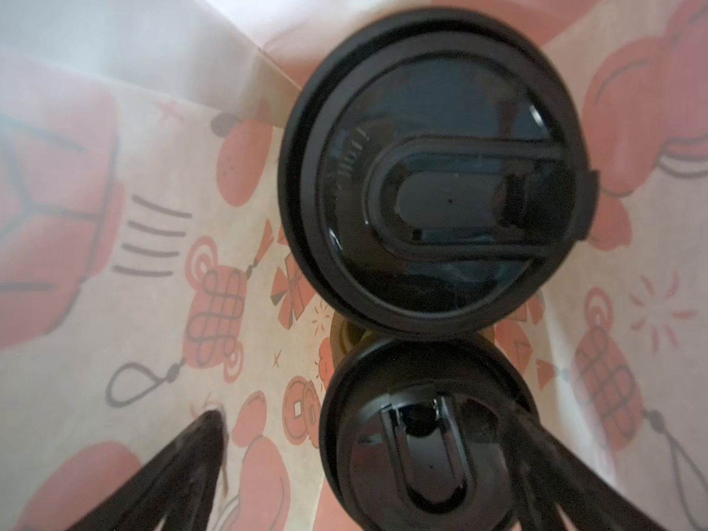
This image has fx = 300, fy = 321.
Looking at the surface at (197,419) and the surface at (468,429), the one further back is the surface at (468,429).
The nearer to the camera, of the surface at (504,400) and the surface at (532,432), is the surface at (532,432).
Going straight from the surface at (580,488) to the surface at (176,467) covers 91 mm.
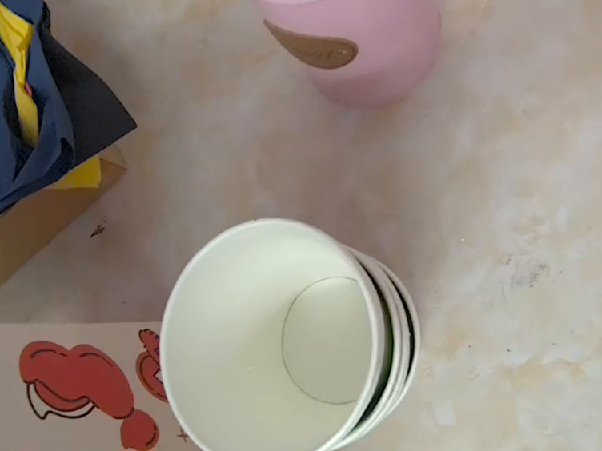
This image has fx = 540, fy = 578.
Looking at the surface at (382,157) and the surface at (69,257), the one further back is the surface at (69,257).
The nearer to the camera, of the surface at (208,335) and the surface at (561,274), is the surface at (208,335).
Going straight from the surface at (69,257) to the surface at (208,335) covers 262 mm.
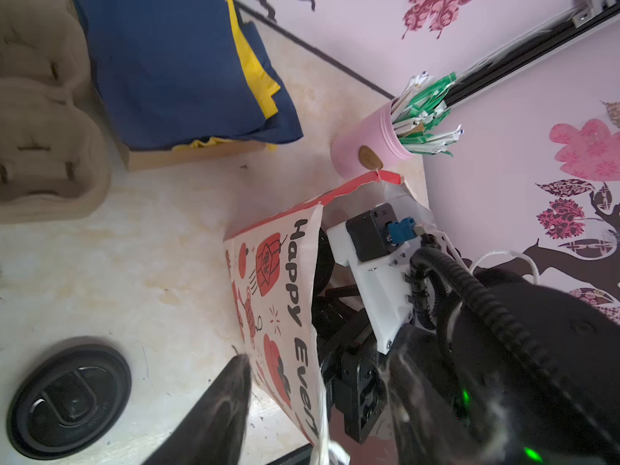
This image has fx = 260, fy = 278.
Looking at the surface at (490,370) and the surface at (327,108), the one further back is the surface at (327,108).
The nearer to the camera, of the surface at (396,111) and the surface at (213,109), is the surface at (213,109).
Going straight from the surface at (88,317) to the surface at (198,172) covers 207 mm.
